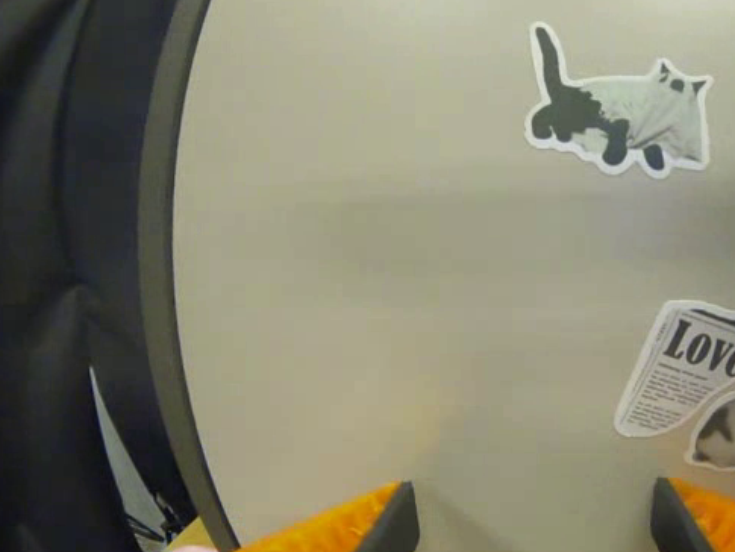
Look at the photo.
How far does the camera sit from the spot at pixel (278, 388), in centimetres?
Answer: 17.1 centimetres, roughly.
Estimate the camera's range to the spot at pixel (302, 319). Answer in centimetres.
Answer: Maybe 16.1 centimetres.
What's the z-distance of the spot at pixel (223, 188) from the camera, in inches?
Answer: Close to 6.5 inches.
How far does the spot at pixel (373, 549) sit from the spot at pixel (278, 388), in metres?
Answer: Around 0.076 metres.
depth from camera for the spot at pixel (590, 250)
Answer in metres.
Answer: About 0.124 metres from the camera.
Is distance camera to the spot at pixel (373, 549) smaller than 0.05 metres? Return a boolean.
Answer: False
